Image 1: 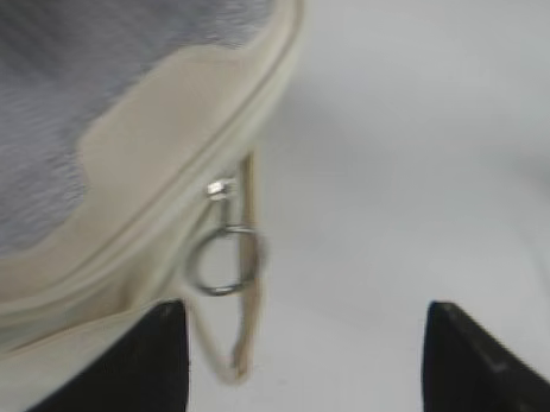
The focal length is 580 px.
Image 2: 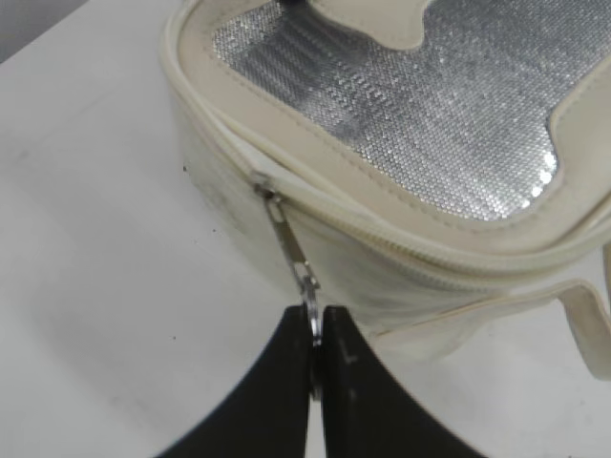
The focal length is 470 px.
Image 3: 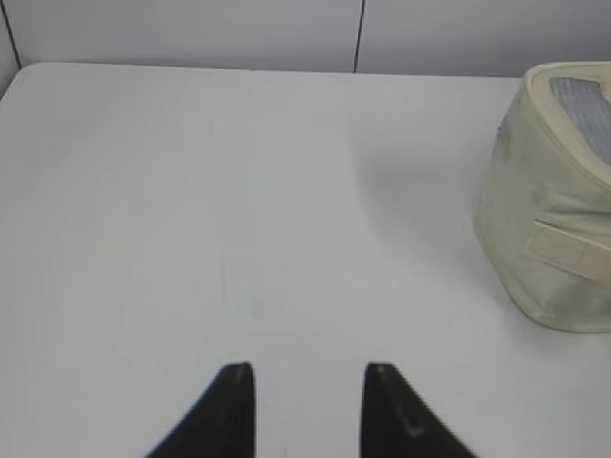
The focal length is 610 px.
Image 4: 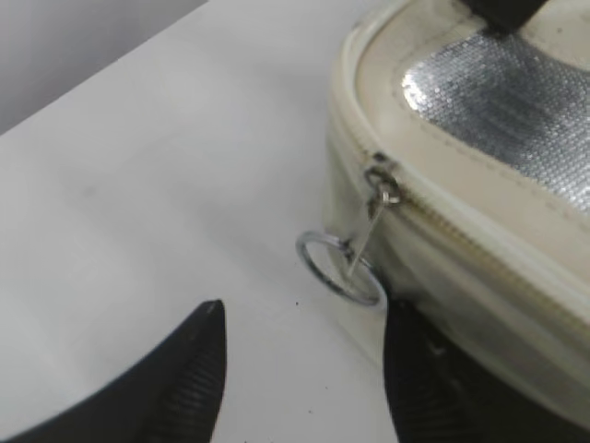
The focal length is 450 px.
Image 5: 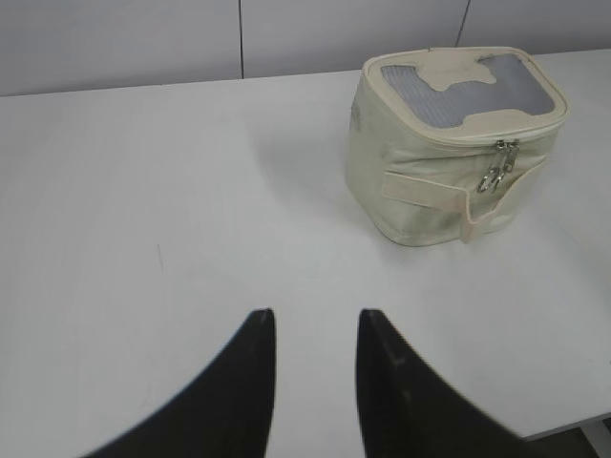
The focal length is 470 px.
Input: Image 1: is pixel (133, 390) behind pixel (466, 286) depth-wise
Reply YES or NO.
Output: NO
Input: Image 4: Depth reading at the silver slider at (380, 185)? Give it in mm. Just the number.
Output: 93
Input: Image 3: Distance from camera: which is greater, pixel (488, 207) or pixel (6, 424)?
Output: pixel (488, 207)
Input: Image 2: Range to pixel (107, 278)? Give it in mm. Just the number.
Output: 271
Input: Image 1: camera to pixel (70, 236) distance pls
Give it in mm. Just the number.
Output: 150
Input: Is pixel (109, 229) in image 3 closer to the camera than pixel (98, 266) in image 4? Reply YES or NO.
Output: NO
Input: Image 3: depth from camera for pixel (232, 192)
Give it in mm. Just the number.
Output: 557
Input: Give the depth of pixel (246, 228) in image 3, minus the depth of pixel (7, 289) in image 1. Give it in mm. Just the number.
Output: 380
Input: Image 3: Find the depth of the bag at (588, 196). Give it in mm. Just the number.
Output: 367
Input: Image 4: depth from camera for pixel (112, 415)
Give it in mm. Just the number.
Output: 68
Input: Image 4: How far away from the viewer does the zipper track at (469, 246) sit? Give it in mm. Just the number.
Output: 84
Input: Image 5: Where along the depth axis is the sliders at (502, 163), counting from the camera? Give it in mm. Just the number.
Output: 409
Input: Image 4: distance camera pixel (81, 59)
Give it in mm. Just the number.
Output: 377
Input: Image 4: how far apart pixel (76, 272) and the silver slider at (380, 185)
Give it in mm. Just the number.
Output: 213
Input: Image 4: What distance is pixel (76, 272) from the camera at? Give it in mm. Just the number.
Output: 251
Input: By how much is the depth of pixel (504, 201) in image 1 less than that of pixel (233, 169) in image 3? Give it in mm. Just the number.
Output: 230
